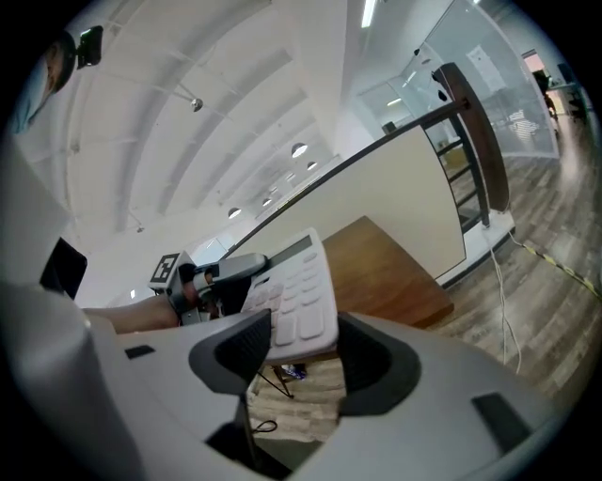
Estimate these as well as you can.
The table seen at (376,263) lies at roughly thirty-three centimetres from the camera.
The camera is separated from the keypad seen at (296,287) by thirteen centimetres.
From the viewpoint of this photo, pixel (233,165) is three hundred ninety-one centimetres away.
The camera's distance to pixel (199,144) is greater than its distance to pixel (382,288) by two hundred twenty-nine centimetres.
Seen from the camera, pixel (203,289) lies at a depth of sixteen centimetres.
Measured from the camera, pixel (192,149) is two hundred fifty-two centimetres away.
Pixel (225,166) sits three hundred seventy-three centimetres from the camera.
